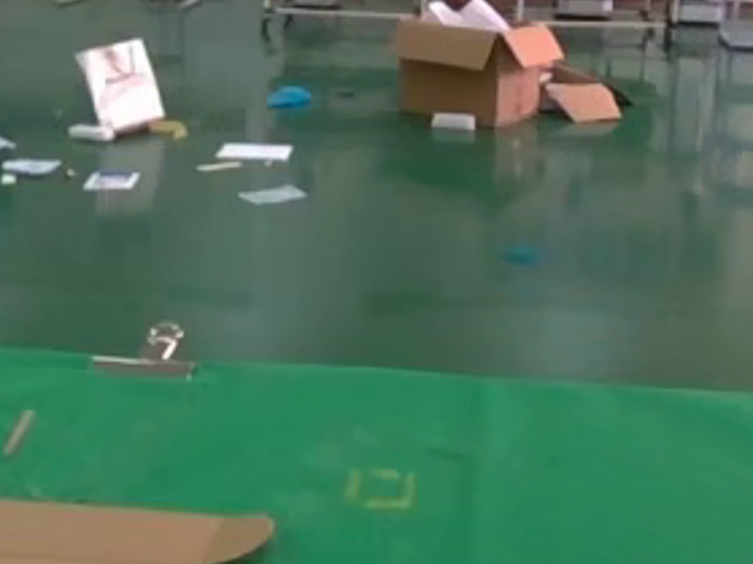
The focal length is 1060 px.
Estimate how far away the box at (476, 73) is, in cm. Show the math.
True size ≈ 59.8 cm
Edges: (399, 70), (542, 77)
Size in pixels = √((542 − 399)² + (77 − 70)²) = 143 px
Distance from the camera = focal length × true size / size in pixels = 1060 × 59.8 / 143 = 443.3 cm
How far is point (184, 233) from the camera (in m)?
3.272
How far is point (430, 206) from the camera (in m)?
3.677
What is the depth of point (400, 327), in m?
2.778
